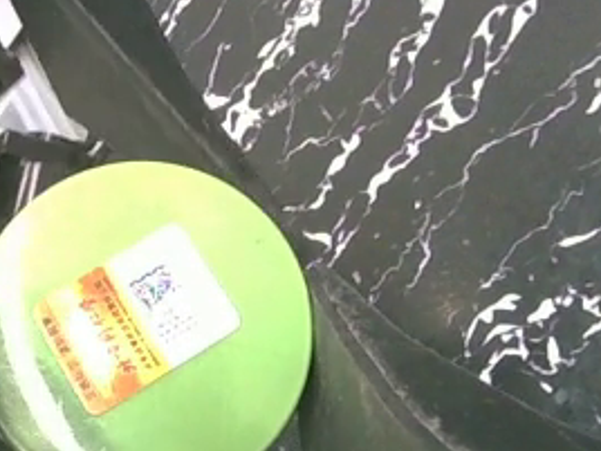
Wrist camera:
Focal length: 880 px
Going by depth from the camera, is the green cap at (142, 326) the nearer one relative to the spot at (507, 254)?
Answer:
Yes.
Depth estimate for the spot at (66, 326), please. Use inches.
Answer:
4.8 inches.
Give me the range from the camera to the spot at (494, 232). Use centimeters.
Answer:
47.8 centimeters.
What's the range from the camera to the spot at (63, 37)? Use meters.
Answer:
0.173 meters.
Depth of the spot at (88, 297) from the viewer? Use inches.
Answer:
4.9 inches.
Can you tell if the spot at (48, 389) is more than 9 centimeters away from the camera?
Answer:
Yes.
